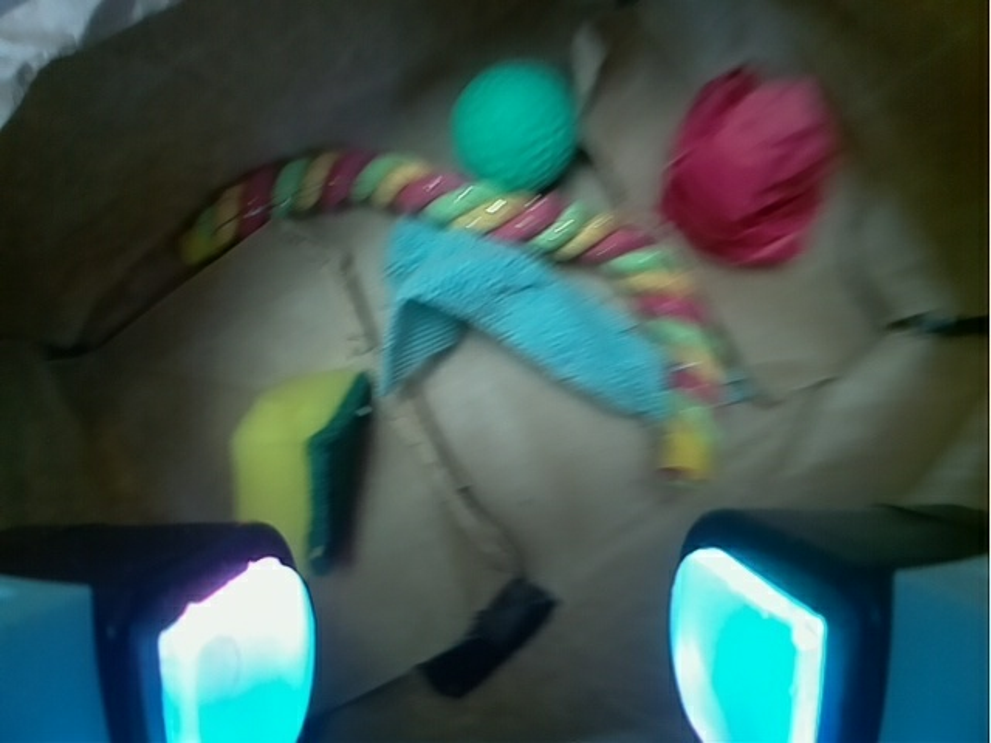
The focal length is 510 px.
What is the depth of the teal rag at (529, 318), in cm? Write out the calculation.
Actual size ~ 7.5 cm
Edge pixels: (394, 306), (636, 328)
Apparent size = sqrt((636 - 394)**2 + (328 - 306)**2) = 243 px
Depth = focal length * actual size / apparent size = 510 * 7.5 / 243 = 15.7 cm
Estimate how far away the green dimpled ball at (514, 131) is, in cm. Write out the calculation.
Actual size ~ 3.7 cm
Edge pixels: (514, 62), (514, 189)
Apparent size = 189 - 62 = 127 px
Depth = focal length * actual size / apparent size = 510 * 3.7 / 127 = 14.9 cm
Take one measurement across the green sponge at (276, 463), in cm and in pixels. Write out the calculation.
Actual size ~ 4.2 cm
Edge pixels: (230, 457), (359, 475)
Apparent size = sqrt((359 - 230)**2 + (475 - 457)**2) = 130 px
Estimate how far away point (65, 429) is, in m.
0.152
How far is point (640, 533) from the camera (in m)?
0.170
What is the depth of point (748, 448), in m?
0.169
